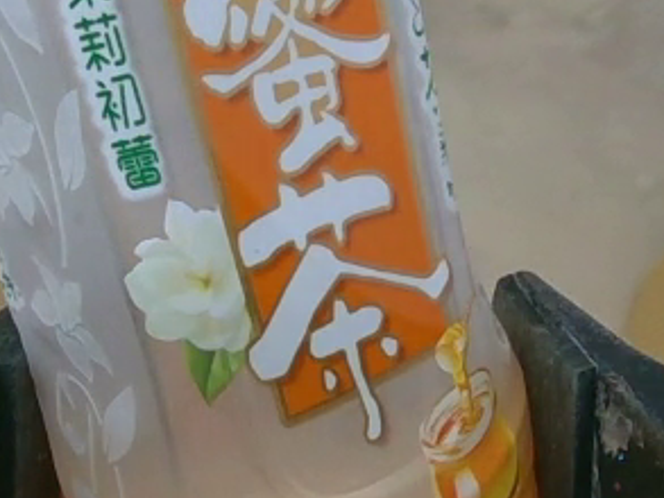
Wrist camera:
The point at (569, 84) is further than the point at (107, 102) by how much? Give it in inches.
about 20.1 inches
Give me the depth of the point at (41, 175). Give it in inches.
about 3.5 inches
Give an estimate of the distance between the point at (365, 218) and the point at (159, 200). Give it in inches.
about 0.8 inches
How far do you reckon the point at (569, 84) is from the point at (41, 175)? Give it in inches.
about 21.4 inches
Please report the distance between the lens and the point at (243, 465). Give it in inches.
about 3.7 inches
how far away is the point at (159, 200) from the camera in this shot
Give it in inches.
about 3.4 inches
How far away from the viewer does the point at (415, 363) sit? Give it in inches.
about 3.8 inches
